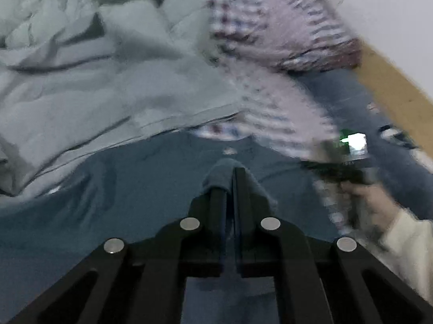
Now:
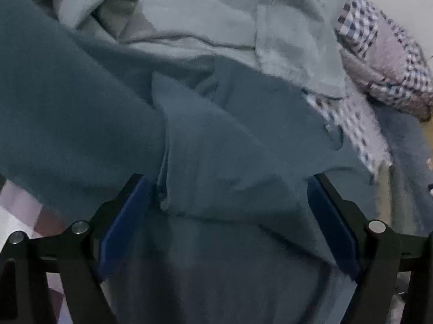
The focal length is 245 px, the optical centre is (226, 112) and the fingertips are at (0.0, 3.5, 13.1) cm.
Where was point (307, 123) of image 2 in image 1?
[201, 162]
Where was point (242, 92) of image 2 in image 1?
[124, 175]
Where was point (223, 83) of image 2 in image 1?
[101, 183]
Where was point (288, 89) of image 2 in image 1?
[172, 140]
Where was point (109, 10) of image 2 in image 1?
out of view
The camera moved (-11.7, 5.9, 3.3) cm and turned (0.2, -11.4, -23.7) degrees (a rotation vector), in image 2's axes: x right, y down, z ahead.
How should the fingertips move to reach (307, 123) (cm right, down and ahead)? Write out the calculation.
Match in image 1: (201, 162)
Lens distortion: small
Without the rotation = (201, 162) rotated by (-0.2, 11.4, 23.7) degrees = (230, 158)
Parallax in x = 230 - 307 = -77 px
Pixels from centre = 230 - 226 = 4 px
Depth = (focal length * move right - pixels from centre * move ahead) / parallax = (245 * (-11.7) - 4 * 3.3) / (-77) = (-2866.5 - 13.2) / (-77) = -2879.7 / (-77) = 37.4 cm
Right of the camera ~ 12.9 cm
Down from the camera ~ 1.8 cm
From the fingertips = (right, down, depth) - fingertips = (12.9, 1.8, 37.4) - (0.0, 3.5, 13.1) = (12.9, -1.7, 24.3) cm
Between the fingers? no
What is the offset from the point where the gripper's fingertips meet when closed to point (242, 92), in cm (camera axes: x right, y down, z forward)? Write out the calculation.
Match in image 1: (124, 175)
Lens distortion: too large to triangulate
Depth by eye ~ 29.0 cm
Right of the camera = (x - centre x) * depth / focal length = (242 - 226) * 29.0 / 245 = 1.9 cm
Down from the camera = (y - centre y) * depth / focal length = (92 - 112) * 29.0 / 245 = -2.4 cm
From the fingertips = (right, down, depth) - fingertips = (1.9, -2.4, 29.0) - (0.0, 3.5, 13.1) = (1.9, -5.9, 15.9) cm
Between the fingers? no
